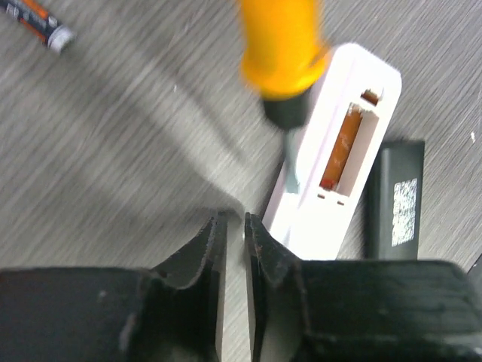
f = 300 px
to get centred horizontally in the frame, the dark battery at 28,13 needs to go right.
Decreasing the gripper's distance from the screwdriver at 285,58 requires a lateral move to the right.
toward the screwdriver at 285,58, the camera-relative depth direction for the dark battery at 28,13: closer
